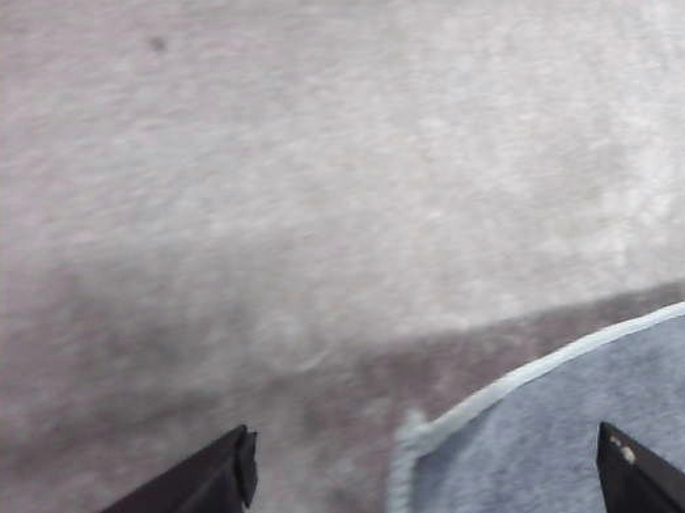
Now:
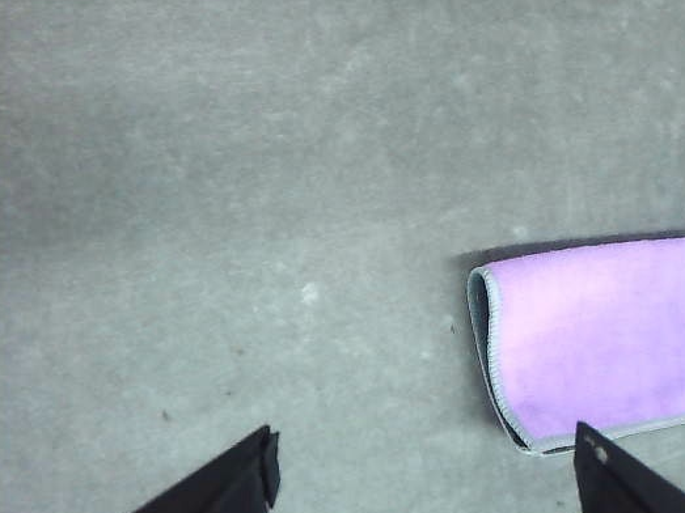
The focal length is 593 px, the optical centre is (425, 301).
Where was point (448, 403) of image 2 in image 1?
out of view
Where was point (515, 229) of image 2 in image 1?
out of view
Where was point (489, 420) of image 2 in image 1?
out of view
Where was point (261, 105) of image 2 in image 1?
out of view
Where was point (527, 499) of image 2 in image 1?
out of view
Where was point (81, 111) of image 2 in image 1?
out of view
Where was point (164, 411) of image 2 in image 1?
out of view
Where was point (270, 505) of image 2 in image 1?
on the gripper
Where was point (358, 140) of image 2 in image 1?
out of view
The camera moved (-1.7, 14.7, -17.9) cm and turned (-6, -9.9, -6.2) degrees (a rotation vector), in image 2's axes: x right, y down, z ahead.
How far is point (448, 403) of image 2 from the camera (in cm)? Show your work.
In image 1: out of view, so can't triangulate
Estimated depth ~ 32.4 cm
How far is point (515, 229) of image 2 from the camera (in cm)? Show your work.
In image 1: out of view, so can't triangulate
Estimated depth ~ 34.2 cm
